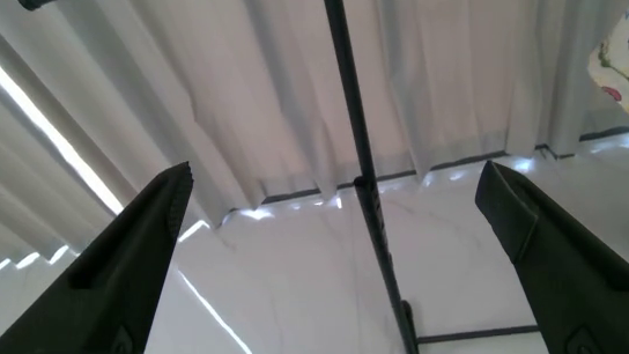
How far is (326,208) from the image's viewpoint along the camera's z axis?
157.9cm

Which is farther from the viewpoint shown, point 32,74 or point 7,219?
point 7,219

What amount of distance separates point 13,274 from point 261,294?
1.339 metres

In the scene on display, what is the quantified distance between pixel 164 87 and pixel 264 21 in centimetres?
42.2

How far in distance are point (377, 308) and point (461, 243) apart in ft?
1.216

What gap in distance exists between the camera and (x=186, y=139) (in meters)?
1.448

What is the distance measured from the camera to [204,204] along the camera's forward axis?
5.233 feet

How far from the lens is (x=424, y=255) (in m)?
1.299

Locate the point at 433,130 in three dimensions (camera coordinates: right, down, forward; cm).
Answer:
(46.8, -18.4, 149.6)

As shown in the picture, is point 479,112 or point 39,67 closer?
point 39,67

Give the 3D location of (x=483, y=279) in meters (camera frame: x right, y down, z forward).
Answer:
(0.529, 0.321, 1.174)

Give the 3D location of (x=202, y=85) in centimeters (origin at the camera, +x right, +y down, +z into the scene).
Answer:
(-39.5, -32.5, 132.3)

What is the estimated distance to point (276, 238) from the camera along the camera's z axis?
1.527m

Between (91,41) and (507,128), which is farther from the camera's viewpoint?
(507,128)

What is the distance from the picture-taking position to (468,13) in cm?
120.0

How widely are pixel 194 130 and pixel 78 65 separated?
0.426 metres

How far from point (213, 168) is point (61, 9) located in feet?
2.398

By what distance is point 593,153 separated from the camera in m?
1.421

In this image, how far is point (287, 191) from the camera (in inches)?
66.19

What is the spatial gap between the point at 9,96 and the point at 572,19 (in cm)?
184.0

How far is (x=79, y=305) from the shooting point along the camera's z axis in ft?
0.400
